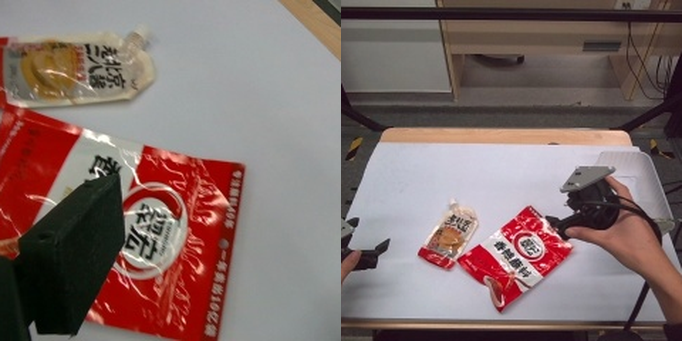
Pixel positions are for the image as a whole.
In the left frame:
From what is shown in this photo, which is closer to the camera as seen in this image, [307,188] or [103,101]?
[307,188]

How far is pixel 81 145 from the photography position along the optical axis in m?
0.294

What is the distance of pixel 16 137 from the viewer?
0.927ft

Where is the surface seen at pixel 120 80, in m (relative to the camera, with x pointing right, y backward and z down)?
(-0.050, -0.330, -0.093)

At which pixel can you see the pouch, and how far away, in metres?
(67, 67), 0.322 metres

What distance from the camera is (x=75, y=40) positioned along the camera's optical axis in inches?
13.87

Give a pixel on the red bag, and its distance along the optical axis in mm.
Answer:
[192,235], 265 mm

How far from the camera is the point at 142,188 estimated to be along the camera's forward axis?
0.287m

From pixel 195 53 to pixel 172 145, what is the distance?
133 millimetres

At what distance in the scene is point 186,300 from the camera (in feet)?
0.786

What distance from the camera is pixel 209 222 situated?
269mm

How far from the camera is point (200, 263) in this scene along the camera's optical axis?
25.3cm

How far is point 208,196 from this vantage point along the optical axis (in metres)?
0.280

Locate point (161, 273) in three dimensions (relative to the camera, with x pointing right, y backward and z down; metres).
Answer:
(-0.006, -0.251, 0.082)

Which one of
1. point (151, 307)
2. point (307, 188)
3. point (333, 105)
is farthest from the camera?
point (333, 105)

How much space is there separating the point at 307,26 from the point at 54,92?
37.0cm

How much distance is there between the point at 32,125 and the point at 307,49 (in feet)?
1.126

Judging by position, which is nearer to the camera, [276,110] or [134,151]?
[134,151]

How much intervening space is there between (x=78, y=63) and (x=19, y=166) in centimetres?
12.3
